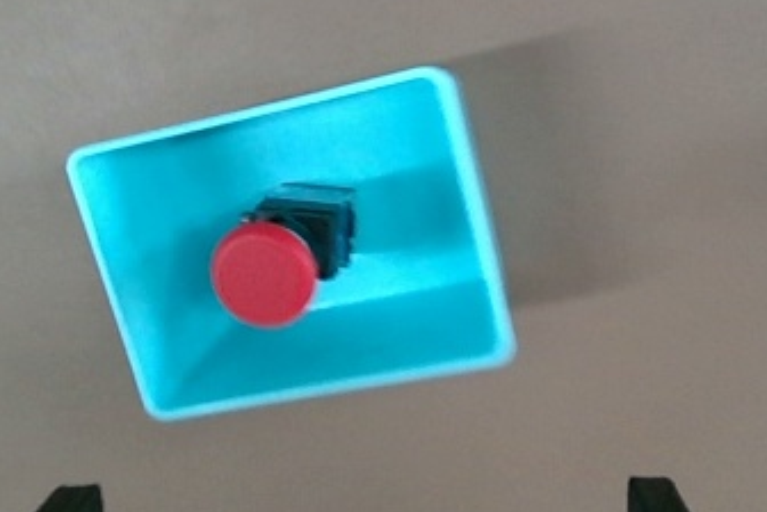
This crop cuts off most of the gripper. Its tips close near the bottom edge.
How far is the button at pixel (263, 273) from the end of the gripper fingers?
Approximately 15.1 cm.
